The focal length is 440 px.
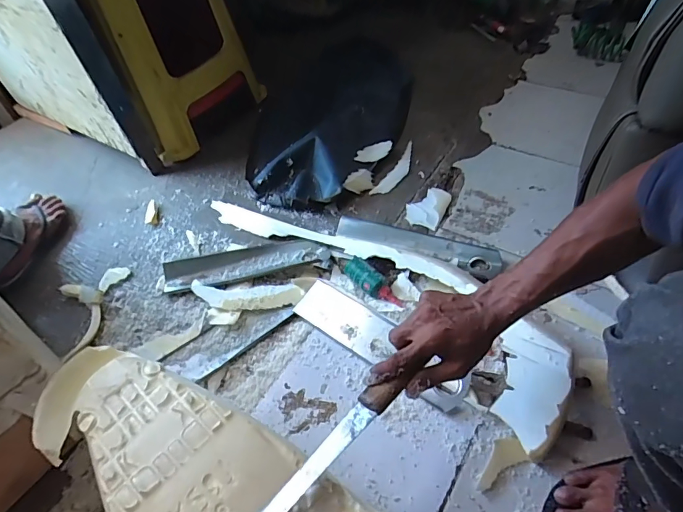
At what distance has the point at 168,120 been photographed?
3.261 ft

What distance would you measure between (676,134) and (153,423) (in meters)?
0.693

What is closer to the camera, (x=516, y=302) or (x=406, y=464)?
(x=516, y=302)

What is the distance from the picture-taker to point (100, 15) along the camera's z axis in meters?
0.829

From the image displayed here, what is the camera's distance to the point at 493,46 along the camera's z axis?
51.27 inches

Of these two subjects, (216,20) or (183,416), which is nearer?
(183,416)

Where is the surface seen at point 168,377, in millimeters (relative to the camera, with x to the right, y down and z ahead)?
(-202, 142, 511)

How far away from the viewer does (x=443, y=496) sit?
55.5 cm

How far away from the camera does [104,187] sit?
1011 millimetres

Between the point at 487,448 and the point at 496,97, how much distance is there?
884 mm

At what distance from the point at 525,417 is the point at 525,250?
0.330 metres

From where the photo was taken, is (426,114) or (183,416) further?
(426,114)

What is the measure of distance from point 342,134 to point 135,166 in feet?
1.630

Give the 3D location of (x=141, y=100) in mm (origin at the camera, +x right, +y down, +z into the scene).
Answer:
(-433, -335, 946)

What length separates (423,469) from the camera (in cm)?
57.7

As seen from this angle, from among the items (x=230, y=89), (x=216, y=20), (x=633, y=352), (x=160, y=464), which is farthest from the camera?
(x=230, y=89)

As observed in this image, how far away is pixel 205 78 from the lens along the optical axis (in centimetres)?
103.7

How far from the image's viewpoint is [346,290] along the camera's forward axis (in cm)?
76.2

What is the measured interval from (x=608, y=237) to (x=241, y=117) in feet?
3.200

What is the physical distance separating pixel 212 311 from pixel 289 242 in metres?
0.197

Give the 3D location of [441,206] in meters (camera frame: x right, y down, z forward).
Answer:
(0.203, -0.101, 0.892)

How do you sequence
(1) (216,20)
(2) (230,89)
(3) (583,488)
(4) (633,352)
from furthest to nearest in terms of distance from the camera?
(2) (230,89) → (1) (216,20) → (3) (583,488) → (4) (633,352)

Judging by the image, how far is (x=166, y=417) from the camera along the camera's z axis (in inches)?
18.96
